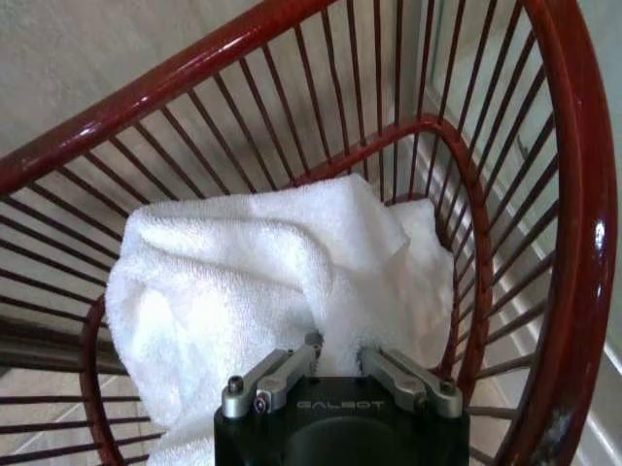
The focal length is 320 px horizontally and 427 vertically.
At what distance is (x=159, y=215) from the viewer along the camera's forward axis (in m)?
0.239

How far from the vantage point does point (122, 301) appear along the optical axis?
228 millimetres

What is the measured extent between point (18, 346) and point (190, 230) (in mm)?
306

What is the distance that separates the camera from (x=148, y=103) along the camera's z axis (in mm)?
181

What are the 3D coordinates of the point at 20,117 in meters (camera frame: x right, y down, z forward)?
(-0.219, -0.068, 0.237)

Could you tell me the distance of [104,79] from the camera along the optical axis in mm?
248

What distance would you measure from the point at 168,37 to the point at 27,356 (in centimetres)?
34.4

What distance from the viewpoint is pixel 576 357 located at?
9.8 cm

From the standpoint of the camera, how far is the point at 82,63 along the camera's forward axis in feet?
0.777

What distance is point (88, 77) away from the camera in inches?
9.58

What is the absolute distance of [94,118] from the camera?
7.13 inches

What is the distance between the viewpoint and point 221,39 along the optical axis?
0.570ft

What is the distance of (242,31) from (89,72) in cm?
15.0

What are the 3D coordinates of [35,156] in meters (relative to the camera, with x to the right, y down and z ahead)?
(-0.163, -0.037, 0.185)

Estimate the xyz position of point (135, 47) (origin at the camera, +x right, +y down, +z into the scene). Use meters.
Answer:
(-0.138, -0.112, 0.245)
